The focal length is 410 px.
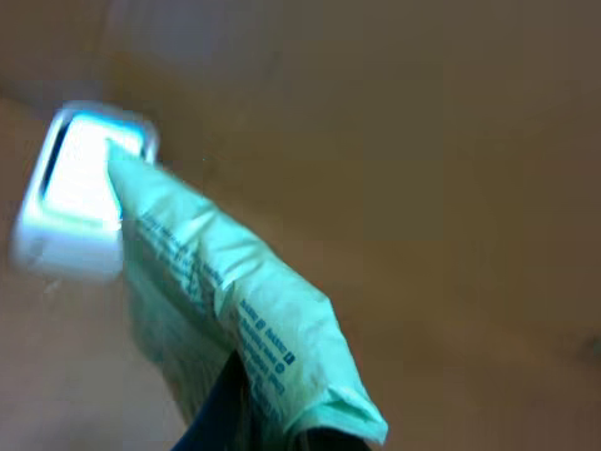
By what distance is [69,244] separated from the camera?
12.52 inches

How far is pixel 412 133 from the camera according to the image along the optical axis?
1.257 feet

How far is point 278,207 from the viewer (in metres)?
0.486

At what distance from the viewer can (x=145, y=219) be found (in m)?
0.101

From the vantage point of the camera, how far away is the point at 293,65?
0.350 m

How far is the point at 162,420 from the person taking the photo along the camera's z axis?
0.339m

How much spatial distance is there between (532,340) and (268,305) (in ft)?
1.998

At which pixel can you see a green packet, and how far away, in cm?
(227, 307), 8.7 cm

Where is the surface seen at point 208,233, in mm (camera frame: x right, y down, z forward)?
(-22, 2, 97)

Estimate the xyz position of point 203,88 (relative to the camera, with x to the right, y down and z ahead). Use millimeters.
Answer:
(-93, -131, 382)

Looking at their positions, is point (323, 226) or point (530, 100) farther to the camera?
point (323, 226)

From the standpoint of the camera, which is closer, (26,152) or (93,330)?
(93,330)

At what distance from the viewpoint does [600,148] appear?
363mm

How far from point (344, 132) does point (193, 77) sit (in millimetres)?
152

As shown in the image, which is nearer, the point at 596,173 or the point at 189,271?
the point at 189,271

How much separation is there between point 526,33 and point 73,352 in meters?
0.436

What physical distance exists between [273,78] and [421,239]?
0.252 m

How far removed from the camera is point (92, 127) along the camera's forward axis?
344 mm
